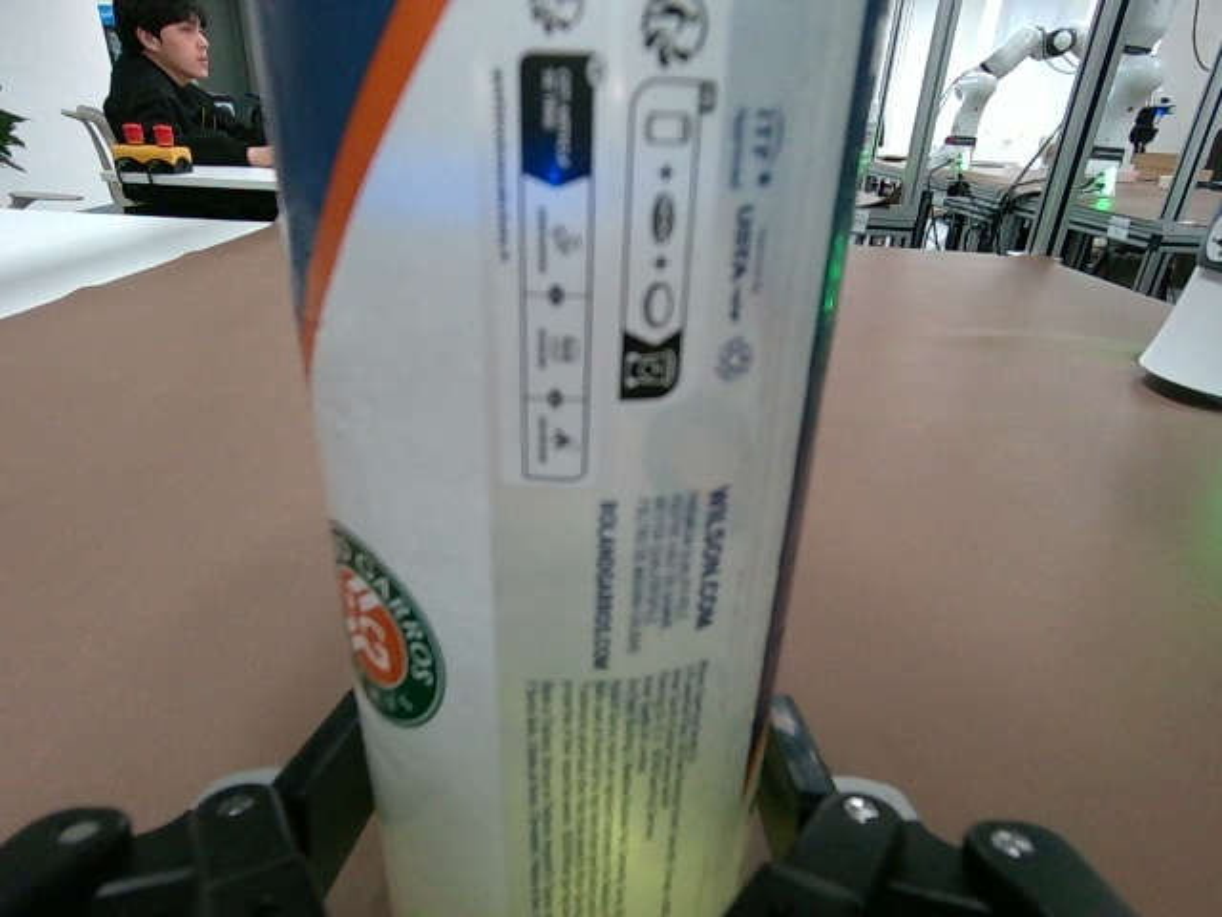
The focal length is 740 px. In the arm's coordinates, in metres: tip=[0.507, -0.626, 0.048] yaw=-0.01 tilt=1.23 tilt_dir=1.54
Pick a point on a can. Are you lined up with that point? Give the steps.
Can: at (569, 211)
Going straight down, the gripper lands at: (568, 901)
Error right in the image ~ 0.002 m
Error up in the image ~ -0.056 m (as if seen from straight overhead; perspective puts the point's pixel above the landing spot)
Image right, in the arm's axes = (cos(yaw), sin(yaw)) = (cos(-0.01), sin(-0.01)) = (1.000, -0.010)
Image up, in the arm's axes = (-sin(yaw), cos(yaw)) = (0.010, 1.000)
Move = error right * image right + error up * image up = 0.002 * (1.000, -0.010) + (-0.056) * (0.010, 1.000) = (0.001, -0.056) m
New position = tip + move = (0.507, -0.626) + (0.001, -0.056) = (0.508, -0.682) m
Length of the move = sqrt(0.001**2 + (-0.056)**2) = 0.056 m
Lined up (within 0.02 m)? 0.056 >= 0.02, so no
